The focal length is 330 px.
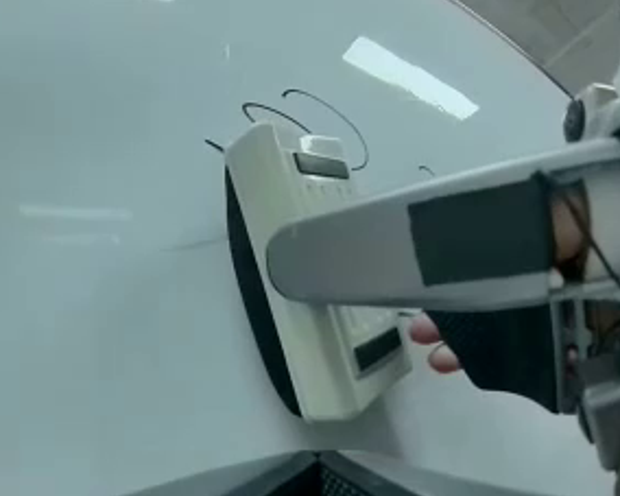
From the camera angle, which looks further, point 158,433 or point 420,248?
point 158,433

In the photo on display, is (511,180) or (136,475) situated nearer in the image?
(511,180)

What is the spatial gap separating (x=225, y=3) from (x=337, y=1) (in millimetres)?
127

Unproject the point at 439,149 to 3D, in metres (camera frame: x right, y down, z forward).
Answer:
(0.103, -0.079, 0.250)

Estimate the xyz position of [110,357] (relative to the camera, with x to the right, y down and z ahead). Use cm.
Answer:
(-7.3, 3.9, 10.5)

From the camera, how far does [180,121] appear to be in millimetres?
155

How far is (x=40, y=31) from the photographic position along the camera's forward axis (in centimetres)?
13.7

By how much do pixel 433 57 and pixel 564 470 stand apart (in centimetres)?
40.7

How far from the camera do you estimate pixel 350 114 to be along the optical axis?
21.4cm

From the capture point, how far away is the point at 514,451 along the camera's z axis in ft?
0.573

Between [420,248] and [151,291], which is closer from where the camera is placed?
[420,248]

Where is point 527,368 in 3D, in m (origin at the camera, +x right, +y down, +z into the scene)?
(0.087, 0.046, 0.113)

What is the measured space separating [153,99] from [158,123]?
0.017 metres

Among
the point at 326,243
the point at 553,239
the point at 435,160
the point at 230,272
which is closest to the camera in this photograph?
the point at 553,239

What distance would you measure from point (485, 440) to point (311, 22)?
324 millimetres

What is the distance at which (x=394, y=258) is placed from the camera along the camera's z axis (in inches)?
3.11

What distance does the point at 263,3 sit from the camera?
8.93 inches

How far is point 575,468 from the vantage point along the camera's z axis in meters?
0.199

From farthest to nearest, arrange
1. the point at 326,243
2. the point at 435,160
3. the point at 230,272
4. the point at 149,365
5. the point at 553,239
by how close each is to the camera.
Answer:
the point at 435,160
the point at 230,272
the point at 149,365
the point at 326,243
the point at 553,239

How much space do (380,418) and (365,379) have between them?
0.174ft

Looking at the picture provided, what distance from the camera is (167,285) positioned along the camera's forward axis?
124 millimetres

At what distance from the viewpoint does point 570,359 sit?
10.3 centimetres

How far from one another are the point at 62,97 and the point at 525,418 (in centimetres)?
33.6
